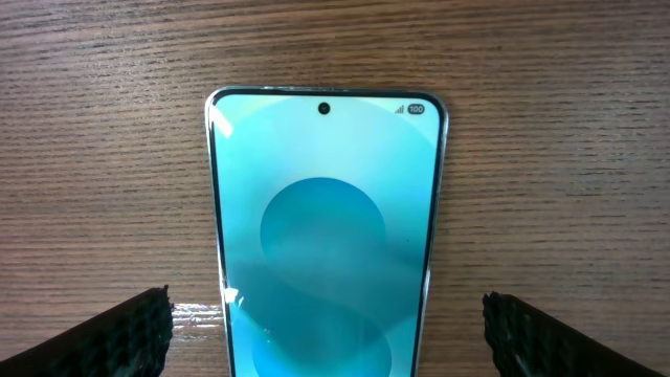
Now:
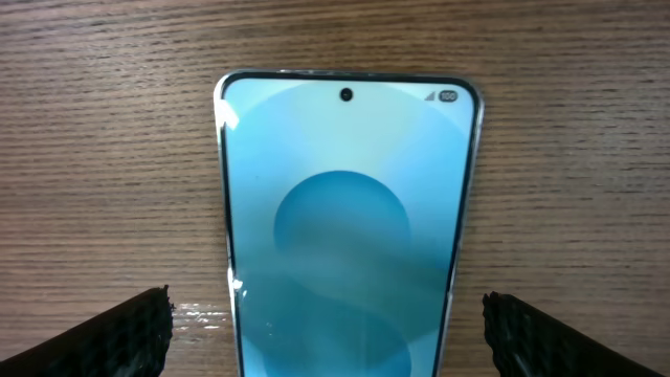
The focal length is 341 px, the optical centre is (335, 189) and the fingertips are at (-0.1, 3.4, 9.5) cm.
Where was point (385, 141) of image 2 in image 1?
[360, 150]
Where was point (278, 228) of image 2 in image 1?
[265, 231]
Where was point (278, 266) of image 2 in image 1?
[266, 266]
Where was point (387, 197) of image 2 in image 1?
[364, 201]
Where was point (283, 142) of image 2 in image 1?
[267, 152]
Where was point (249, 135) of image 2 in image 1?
[237, 145]
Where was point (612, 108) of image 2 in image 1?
[569, 118]
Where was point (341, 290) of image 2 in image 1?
[324, 289]
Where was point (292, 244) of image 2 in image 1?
[278, 245]
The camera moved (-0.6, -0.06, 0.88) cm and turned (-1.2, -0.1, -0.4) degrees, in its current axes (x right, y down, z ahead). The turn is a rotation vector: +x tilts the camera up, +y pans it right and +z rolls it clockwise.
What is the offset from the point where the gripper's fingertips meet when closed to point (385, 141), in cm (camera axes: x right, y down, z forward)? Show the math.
Same point in image 1: (360, 150)
Lens distortion: small
Without the rotation = (360, 150) rotated by (1.2, 0.1, 0.4) degrees = (361, 143)
Parallax in x = 361 − 385 = -24 px
Pixels from centre = 361 − 335 = 26 px
Depth = (focal length × move right − pixels from centre × move ahead) / parallax = (341 × (-0.6) − 26 × 0.88) / (-24) = (-204.6 − 22.88) / (-24) = -227.48 / (-24) = 9.5 cm
Right of the camera = (x − centre x) × depth / focal length = (385 − 335) × 9.5 / 341 = 1.4 cm
Down from the camera = (y − centre y) × depth / focal length = (141 − 189) × 9.5 / 341 = -1.3 cm
From the fingertips = (right, down, depth) − fingertips = (1.4, -1.3, 9.5) − (-0.1, 3.4, 9.5) = (1.5, -4.7, 0.0) cm
Between the fingers? no
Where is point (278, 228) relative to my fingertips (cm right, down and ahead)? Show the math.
Same point in image 1: (265, 231)
Lens distortion: small, but the shift is too small to rely on once the turn is undone
Depth ≈ 10.5 cm
Right of the camera = (x − centre x) × depth / focal length = (278 − 335) × 10.5 / 341 = -1.8 cm
Down from the camera = (y − centre y) × depth / focal length = (228 − 189) × 10.5 / 341 = 1.2 cm
From the fingertips = (right, down, depth) − fingertips = (-1.8, 1.2, 10.5) − (-0.1, 3.4, 9.5) = (-1.7, -2.2, 1.0) cm
Between the fingers? no
